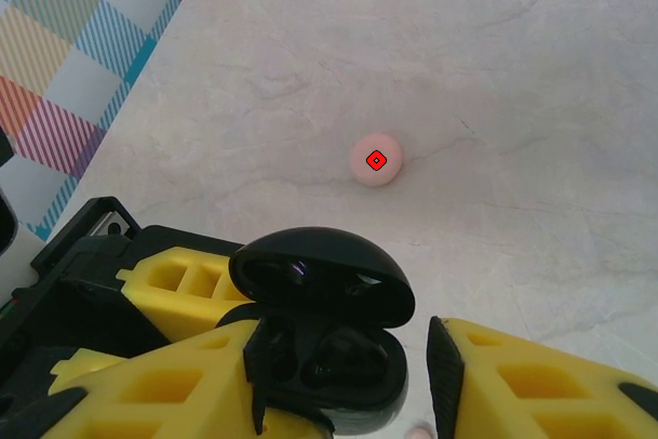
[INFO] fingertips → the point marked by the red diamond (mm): 295
